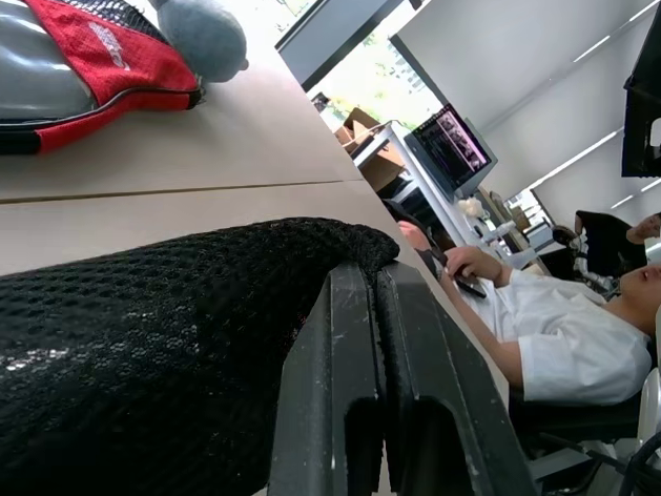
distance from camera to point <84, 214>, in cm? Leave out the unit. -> 21.0
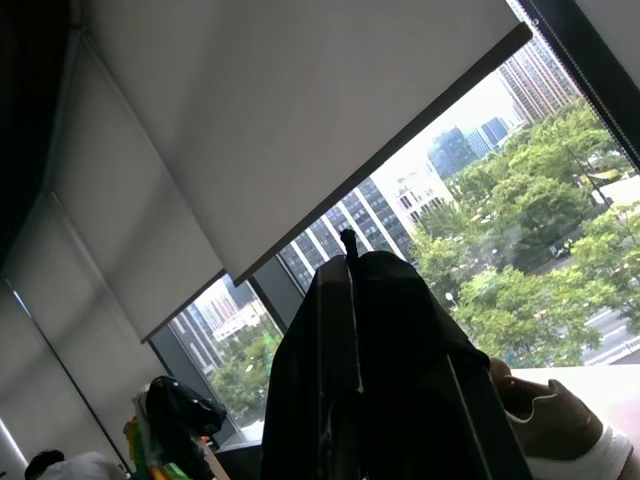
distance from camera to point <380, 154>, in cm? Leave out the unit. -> 78.7
